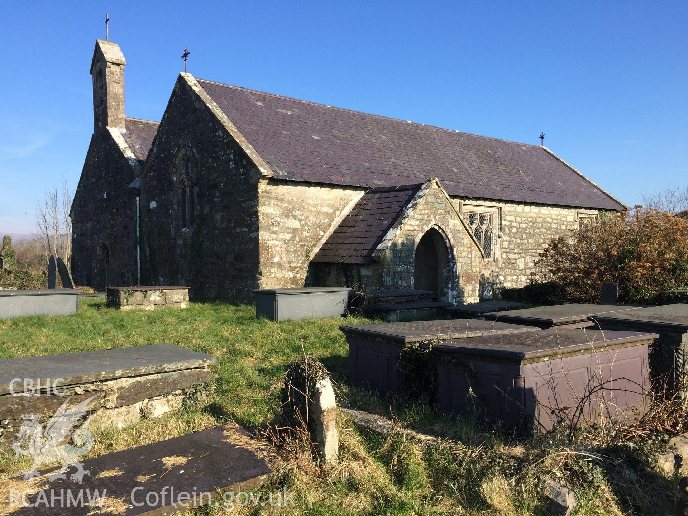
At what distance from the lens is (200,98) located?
571 inches

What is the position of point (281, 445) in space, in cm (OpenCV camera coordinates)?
(-51, 154, 419)

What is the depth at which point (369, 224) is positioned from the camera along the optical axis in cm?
1271

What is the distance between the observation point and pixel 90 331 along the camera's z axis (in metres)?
8.68

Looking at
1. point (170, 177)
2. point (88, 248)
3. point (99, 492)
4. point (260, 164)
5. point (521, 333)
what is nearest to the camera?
point (99, 492)

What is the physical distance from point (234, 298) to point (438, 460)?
1024cm

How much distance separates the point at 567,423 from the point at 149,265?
1518 cm

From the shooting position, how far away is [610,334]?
522 centimetres

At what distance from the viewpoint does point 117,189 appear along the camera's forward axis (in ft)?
62.8

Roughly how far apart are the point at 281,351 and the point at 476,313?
176 inches

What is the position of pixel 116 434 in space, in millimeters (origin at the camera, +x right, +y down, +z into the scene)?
(-2004, 1561, 4523)

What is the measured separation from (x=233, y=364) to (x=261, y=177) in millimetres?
6576

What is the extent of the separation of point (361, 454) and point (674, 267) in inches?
392

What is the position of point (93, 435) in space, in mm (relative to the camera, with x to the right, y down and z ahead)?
(-2203, 1564, 4504)

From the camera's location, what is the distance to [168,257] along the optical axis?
16.1 metres

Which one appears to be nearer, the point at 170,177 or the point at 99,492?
the point at 99,492

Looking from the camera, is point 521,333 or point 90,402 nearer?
point 90,402

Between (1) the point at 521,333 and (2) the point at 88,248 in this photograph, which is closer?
(1) the point at 521,333

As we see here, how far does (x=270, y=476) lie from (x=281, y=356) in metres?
3.60

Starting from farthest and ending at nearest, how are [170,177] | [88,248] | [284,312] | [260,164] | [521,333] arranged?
[88,248] → [170,177] → [260,164] → [284,312] → [521,333]

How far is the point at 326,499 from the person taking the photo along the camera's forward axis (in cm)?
366

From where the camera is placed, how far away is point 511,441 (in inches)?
167

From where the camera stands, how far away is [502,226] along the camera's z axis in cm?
1777
